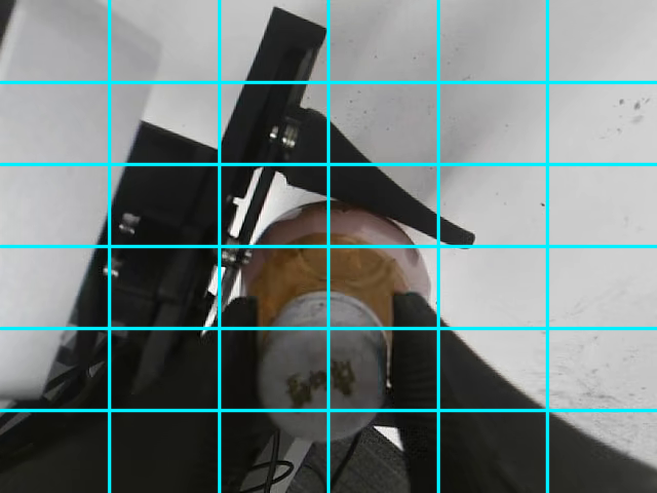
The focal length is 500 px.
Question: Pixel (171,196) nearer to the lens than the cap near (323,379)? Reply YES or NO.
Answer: NO

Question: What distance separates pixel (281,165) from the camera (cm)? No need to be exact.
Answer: Around 16 centimetres.

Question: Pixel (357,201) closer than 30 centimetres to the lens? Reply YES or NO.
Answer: YES

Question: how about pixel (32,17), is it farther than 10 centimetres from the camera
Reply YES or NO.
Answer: NO

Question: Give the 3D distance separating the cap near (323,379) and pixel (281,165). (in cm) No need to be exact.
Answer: ~7 centimetres

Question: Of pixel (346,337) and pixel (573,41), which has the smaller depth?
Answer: Pixel (346,337) is closer.

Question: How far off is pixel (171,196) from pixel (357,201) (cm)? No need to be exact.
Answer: Just about 6 centimetres.

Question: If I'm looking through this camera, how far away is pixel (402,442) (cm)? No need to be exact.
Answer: Approximately 11 centimetres.

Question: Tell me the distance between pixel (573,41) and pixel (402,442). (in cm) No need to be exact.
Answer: The distance is about 27 centimetres.

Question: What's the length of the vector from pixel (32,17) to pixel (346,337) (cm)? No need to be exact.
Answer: Close to 8 centimetres.

